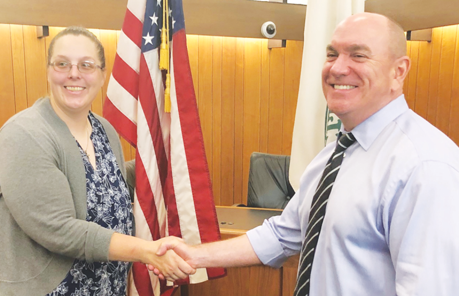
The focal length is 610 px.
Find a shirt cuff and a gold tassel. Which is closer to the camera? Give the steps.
Shirt cuff: pixel (266, 246), depth ≈ 156.9 cm
Gold tassel: pixel (163, 51), depth ≈ 194.9 cm
Comparison: 156.9 < 194.9
Closer: shirt cuff
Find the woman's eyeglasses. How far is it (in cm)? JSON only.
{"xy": [80, 66], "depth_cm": 155.0}
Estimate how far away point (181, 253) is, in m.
1.66
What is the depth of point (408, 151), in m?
1.22
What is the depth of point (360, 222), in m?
1.25
